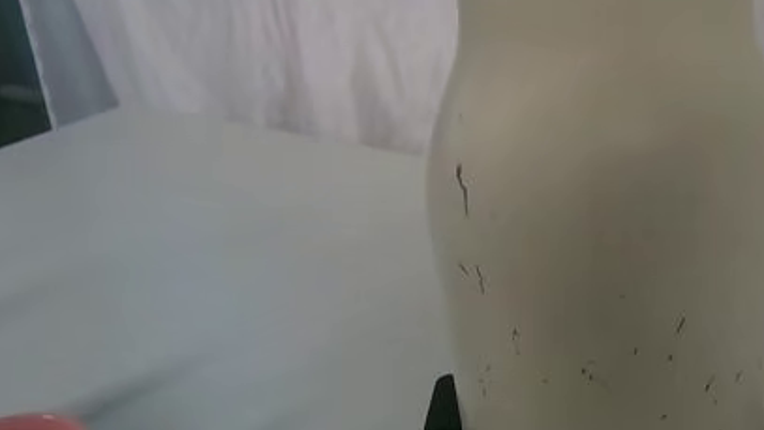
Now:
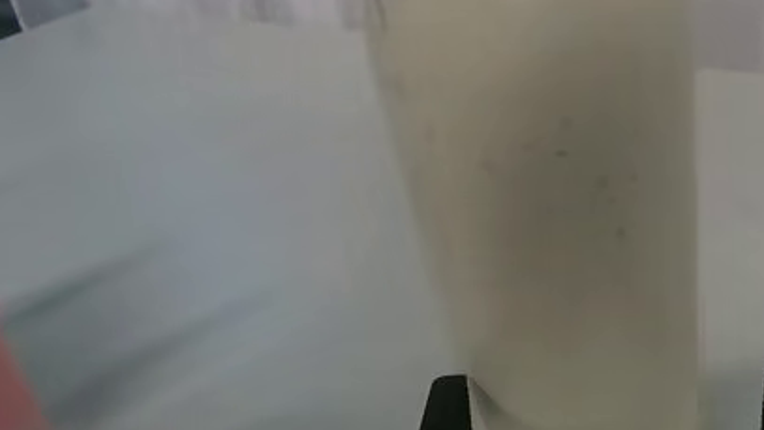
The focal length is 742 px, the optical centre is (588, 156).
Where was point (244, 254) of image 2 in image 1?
[276, 374]
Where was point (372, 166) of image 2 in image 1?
[396, 289]
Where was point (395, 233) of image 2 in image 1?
[419, 360]
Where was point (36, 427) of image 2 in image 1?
out of view
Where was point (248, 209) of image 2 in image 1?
[279, 328]
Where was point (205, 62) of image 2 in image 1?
[233, 171]
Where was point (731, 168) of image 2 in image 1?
hidden
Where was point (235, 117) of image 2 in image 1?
[264, 231]
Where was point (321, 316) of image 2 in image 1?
out of view
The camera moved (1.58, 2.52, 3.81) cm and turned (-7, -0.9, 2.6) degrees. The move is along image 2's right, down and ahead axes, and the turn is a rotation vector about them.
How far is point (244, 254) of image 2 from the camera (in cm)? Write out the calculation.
In image 1: (276, 374)
Lens distortion: small
Without the rotation = (276, 374) rotated by (7, 0.9, -2.6) degrees = (306, 290)
Disparity in x = 306 − 244 = 62 px
Pixels from centre = 306 − 588 = -282 px
Depth = (focal length × move right − pixels from centre × move ahead) ÷ disparity = (742 × 1.58 − (-282) × 3.81) ÷ 62 = (1172.36 − (-1074.42)) ÷ 62 = 2246.78 ÷ 62 = 36.2 cm
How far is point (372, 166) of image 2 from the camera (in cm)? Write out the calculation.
In image 1: (396, 289)
Lens distortion: small
Without the rotation = (396, 289) rotated by (7, 0.9, -2.6) degrees = (415, 205)
Disparity in x = 415 − 372 = 43 px
Pixels from centre = 415 − 588 = -173 px
Depth = (focal length × move right − pixels from centre × move ahead) ÷ disparity = (742 × 1.58 − (-173) × 3.81) ÷ 43 = (1172.36 − (-659.13)) ÷ 43 = 1831.49 ÷ 43 = 42.6 cm
